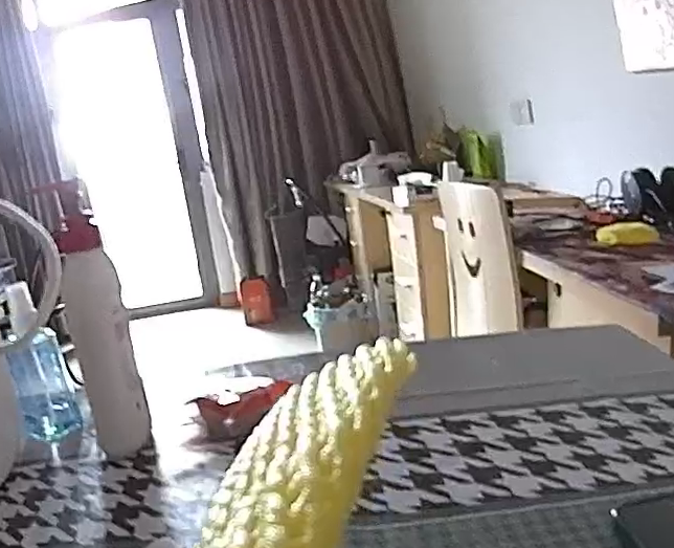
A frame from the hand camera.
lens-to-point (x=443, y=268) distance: 6.2 ft.
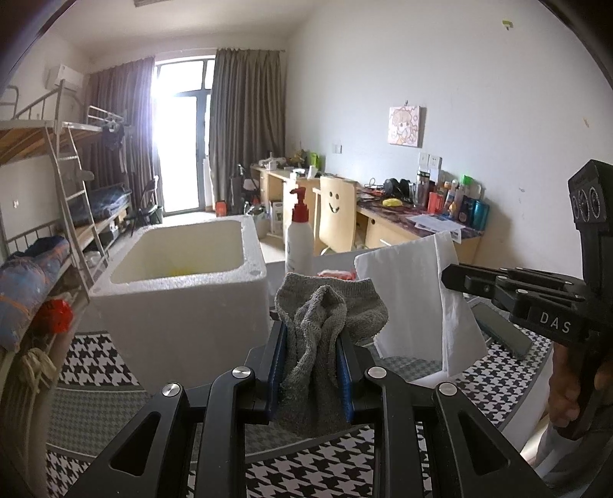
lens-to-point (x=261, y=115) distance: 10.1 ft.
